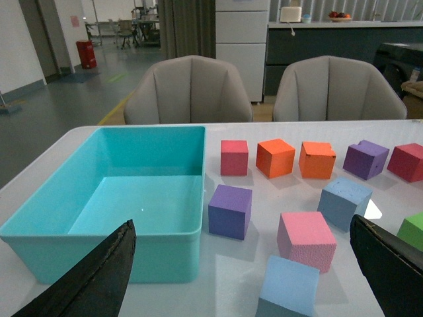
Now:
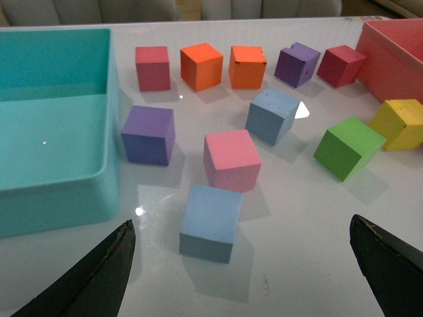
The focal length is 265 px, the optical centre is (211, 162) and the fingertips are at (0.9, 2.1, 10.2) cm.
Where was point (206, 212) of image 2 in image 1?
[285, 282]
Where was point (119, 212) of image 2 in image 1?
[199, 277]
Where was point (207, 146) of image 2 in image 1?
[282, 223]
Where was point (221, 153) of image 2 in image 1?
[296, 230]
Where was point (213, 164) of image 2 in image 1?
[289, 239]
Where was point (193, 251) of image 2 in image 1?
out of view
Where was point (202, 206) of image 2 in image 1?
[280, 276]
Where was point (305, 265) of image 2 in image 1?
out of view
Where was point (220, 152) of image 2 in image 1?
[295, 228]
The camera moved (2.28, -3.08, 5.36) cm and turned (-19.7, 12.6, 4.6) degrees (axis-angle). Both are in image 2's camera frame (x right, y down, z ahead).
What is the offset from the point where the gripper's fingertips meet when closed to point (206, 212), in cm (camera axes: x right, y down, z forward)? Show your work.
Same point in image 1: (285, 282)
Lens distortion: small
With the camera's turn undone = (285, 282) rotated by (19.7, -12.6, -4.6) degrees = (226, 178)
Disparity in y = 178 − 212 = -34 px
Pixels from centre = 178 − 162 = 16 px
Depth = (focal length × move down − pixels from centre × move ahead) ÷ disparity = (265 × (-3.08) − 16 × 5.36) ÷ (-34) = (-816.2 − 85.76) ÷ (-34) = -901.96 ÷ (-34) = 26.5 cm
Right of the camera = (x − centre x) × depth ÷ focal length = (206 − 211) × 26.5 ÷ 265 = -0.5 cm
Down from the camera = (y − centre y) × depth ÷ focal length = (212 − 162) × 26.5 ÷ 265 = 5.0 cm
From the fingertips = (right, down, depth) − fingertips = (-0.5, 5.0, 26.5) − (0.9, 2.1, 10.2) = (-1.4, 2.9, 16.3) cm
Between the fingers? no
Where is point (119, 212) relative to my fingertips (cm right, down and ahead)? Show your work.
Same point in image 1: (199, 277)
Lens distortion: small
With the camera's turn undone = (199, 277) rotated by (19.7, -12.6, -4.6) degrees = (147, 184)
Disparity in x = 147 − 119 = 28 px
Pixels from centre = 147 − 211 = -64 px
Depth = (focal length × move right − pixels from centre × move ahead) ÷ disparity = (265 × 2.28 − (-64) × 5.36) ÷ 28 = (604.2 − (-343.04)) ÷ 28 = 947.24 ÷ 28 = 33.8 cm
Right of the camera = (x − centre x) × depth ÷ focal length = (119 − 211) × 33.8 ÷ 265 = -11.7 cm
Down from the camera = (y − centre y) × depth ÷ focal length = (212 − 162) × 33.8 ÷ 265 = 6.4 cm
From the fingertips = (right, down, depth) − fingertips = (-11.7, 6.4, 33.8) − (0.9, 2.1, 10.2) = (-12.6, 4.3, 23.6) cm
Between the fingers? no
